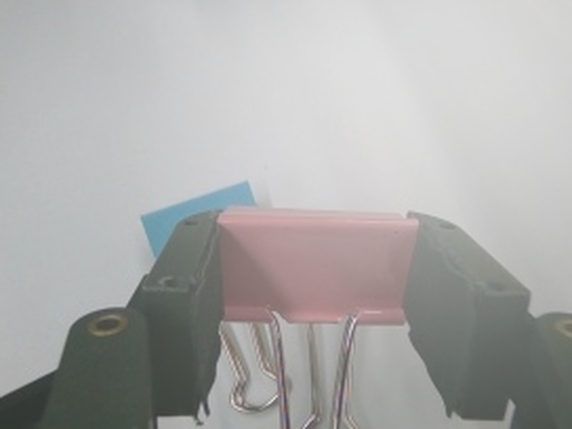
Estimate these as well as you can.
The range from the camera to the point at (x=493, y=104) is 20.0 cm.
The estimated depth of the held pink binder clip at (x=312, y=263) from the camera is 8.1 cm.
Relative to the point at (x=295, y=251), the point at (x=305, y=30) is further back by 14.9 cm.
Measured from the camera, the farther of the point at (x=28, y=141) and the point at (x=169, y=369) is the point at (x=28, y=141).
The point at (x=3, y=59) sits 22.8 cm from the camera.
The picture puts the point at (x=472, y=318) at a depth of 6.4 cm.
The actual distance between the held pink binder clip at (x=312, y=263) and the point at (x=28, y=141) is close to 17.7 cm.
